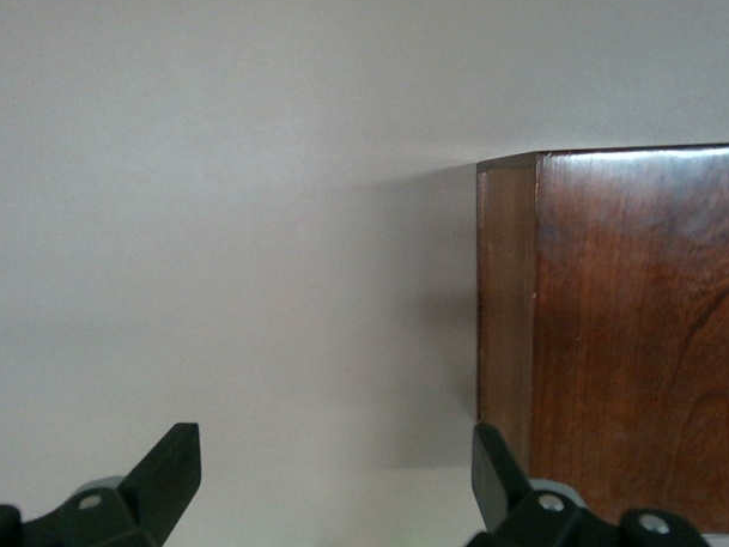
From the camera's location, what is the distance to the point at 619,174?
35.7cm

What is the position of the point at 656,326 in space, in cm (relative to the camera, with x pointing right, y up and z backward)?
(24.0, -4.3, -37.8)

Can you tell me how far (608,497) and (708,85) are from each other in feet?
1.566

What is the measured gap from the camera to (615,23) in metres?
0.529

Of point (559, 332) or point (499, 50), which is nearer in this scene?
point (559, 332)

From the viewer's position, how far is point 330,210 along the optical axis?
22.71 inches

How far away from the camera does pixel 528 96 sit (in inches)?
21.51

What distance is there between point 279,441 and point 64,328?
325 mm

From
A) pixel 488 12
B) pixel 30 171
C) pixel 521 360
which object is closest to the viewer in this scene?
pixel 521 360

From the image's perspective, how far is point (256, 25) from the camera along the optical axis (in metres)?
0.539

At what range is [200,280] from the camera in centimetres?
59.8

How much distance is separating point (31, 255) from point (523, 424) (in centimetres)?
62.3

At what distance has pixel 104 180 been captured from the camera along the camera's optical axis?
576mm

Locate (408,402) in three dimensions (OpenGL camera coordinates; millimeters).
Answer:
(59, -174, -622)

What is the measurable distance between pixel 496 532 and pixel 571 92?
56.6 cm

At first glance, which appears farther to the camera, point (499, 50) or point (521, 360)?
point (499, 50)

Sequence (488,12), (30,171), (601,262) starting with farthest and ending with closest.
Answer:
1. (30,171)
2. (488,12)
3. (601,262)

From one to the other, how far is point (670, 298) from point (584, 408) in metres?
0.115

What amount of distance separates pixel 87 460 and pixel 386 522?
0.431 meters

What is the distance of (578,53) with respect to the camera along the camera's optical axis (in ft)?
1.759

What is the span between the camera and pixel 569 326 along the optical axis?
0.379 metres

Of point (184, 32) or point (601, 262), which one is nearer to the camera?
point (601, 262)

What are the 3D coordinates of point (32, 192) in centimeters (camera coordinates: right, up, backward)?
(-41.8, 10.3, -58.1)
